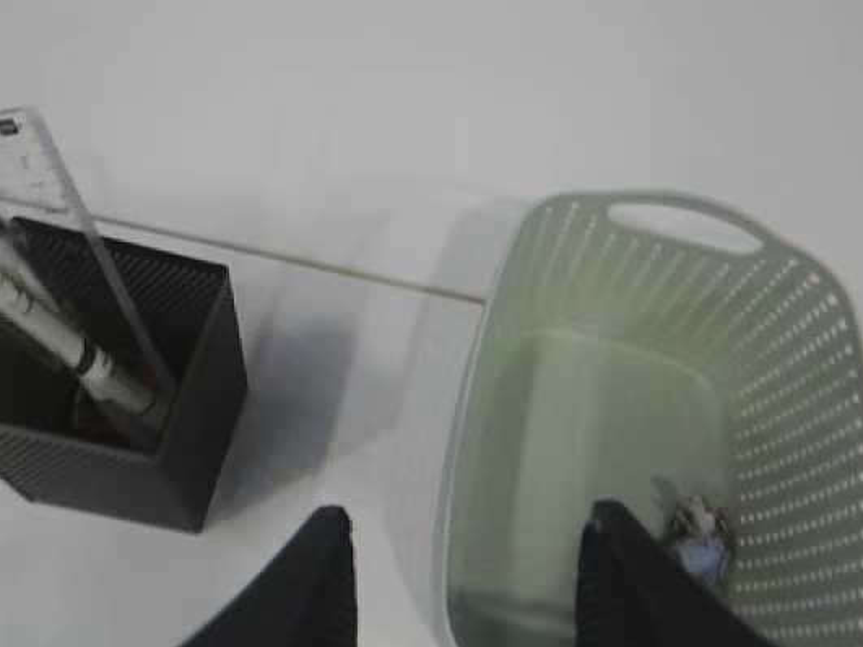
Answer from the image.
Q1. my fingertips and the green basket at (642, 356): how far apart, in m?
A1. 0.300 metres.

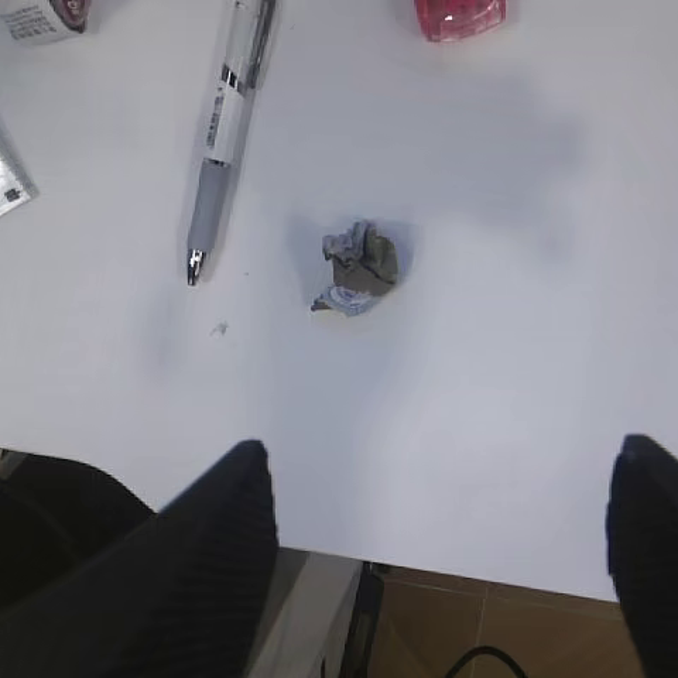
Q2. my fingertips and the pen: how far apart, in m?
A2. 0.229 metres.

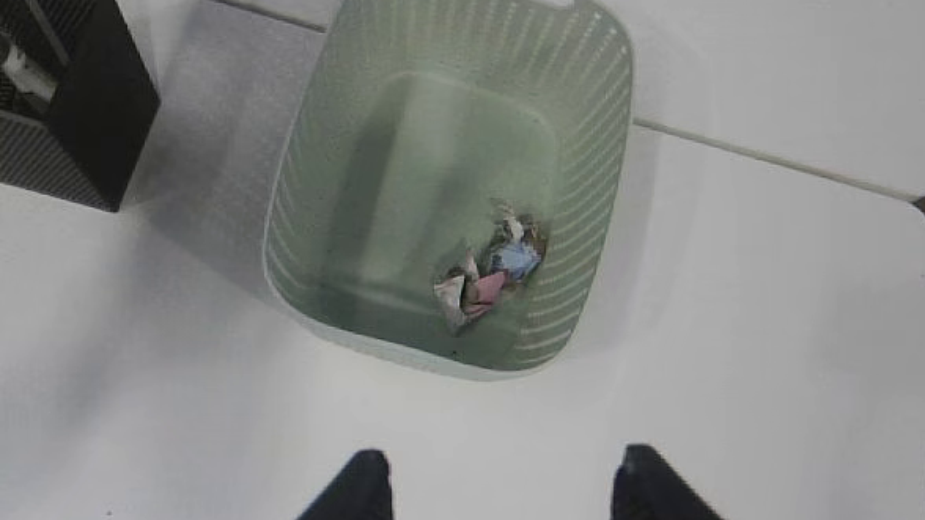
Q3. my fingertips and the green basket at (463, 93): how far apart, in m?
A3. 0.390 metres.

